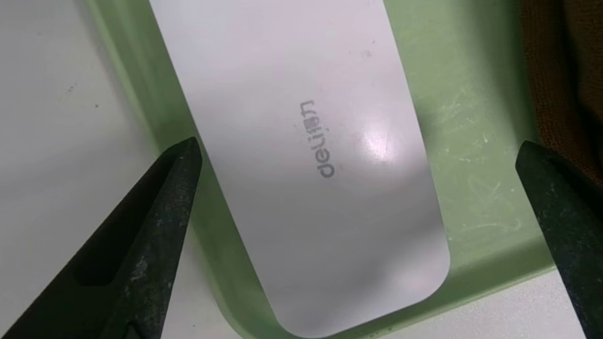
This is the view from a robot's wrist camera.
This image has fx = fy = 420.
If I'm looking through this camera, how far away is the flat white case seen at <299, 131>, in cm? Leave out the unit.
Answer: 11.7
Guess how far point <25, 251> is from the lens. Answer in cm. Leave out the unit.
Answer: 14.8
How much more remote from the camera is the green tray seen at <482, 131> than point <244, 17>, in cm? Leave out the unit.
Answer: 4.2
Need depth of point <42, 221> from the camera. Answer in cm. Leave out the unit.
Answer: 14.6
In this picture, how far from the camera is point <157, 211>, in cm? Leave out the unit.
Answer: 9.1
